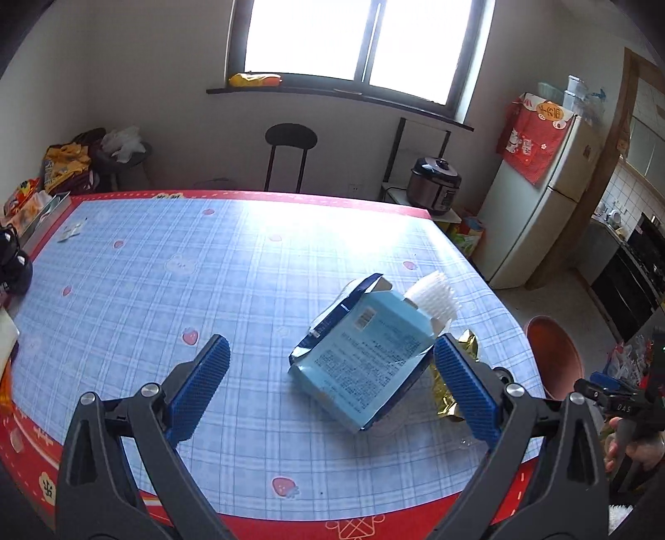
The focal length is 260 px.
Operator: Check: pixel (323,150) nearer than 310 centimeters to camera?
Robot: yes
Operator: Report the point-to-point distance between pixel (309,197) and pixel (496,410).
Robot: 61.1 centimeters
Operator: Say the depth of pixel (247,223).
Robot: 50.6 centimeters
